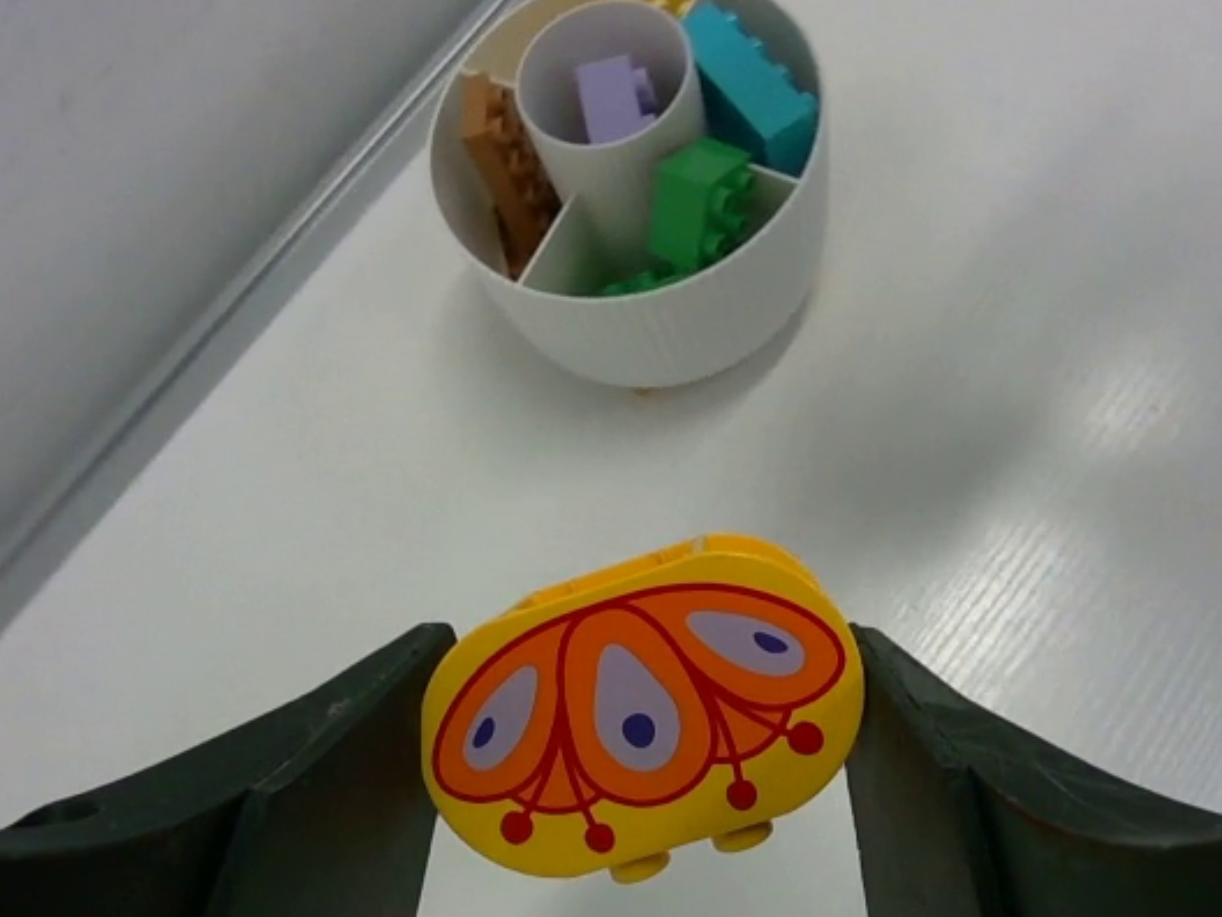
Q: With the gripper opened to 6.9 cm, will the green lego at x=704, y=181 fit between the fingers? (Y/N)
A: Y
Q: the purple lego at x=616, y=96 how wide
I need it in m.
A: That'd be about 0.026 m.
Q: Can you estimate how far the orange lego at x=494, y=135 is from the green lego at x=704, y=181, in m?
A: Around 0.090 m, point to point.
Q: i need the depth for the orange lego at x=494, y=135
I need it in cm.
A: Approximately 32.7 cm.
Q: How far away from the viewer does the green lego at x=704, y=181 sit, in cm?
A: Depth: 29.0 cm.
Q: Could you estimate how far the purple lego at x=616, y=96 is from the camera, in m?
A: The depth is 0.308 m.
